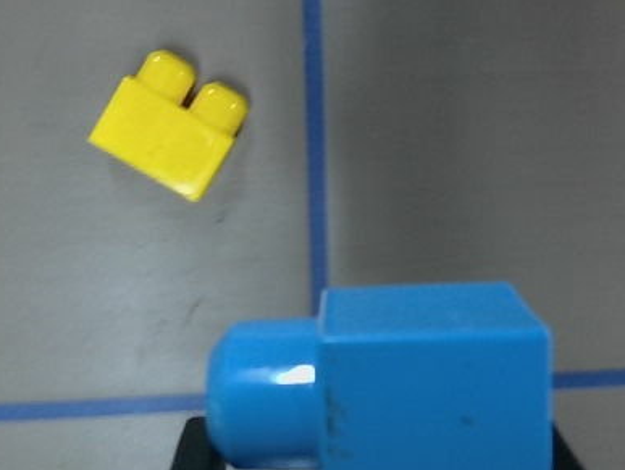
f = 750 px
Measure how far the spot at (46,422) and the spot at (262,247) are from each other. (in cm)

15.4 cm

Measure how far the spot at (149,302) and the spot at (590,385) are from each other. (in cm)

25.4 cm

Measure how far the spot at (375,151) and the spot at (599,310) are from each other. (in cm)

15.7 cm

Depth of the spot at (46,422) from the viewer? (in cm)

42.5 cm

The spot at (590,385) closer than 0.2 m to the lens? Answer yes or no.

no

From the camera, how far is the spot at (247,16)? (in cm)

39.7 cm

